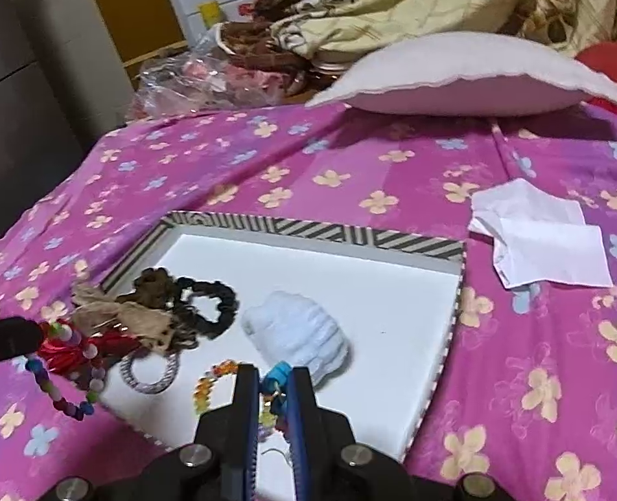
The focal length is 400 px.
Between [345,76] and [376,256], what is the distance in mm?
283

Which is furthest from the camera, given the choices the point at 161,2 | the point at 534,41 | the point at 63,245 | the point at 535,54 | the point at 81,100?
the point at 81,100

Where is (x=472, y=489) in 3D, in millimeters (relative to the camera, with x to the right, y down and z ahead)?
(32, 43, 60)

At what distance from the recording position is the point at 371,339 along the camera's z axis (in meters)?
0.289

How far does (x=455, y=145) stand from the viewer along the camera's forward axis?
48.8 cm

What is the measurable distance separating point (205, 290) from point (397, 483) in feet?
1.032

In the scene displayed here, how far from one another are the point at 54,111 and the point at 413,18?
1.290 meters

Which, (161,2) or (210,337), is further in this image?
(161,2)

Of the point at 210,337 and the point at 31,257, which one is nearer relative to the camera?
the point at 210,337

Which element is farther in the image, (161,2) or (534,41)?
(161,2)

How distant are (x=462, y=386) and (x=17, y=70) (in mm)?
1576

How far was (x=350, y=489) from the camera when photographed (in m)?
0.069

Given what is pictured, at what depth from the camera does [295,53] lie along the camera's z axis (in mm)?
834

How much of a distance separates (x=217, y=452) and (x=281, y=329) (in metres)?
0.187

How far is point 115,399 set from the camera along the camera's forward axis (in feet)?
0.958

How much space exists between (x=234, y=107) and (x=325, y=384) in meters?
0.757

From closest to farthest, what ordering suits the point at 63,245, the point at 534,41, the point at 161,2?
the point at 63,245, the point at 534,41, the point at 161,2

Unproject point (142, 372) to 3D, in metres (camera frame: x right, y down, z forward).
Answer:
(-0.142, 0.105, 0.309)

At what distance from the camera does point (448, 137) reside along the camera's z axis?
50.7 cm

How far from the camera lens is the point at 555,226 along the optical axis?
0.306 metres

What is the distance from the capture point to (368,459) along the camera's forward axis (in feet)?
0.240

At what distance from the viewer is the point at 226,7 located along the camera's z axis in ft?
3.497

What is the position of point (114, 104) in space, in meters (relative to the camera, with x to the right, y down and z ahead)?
(-0.839, -0.665, 1.525)
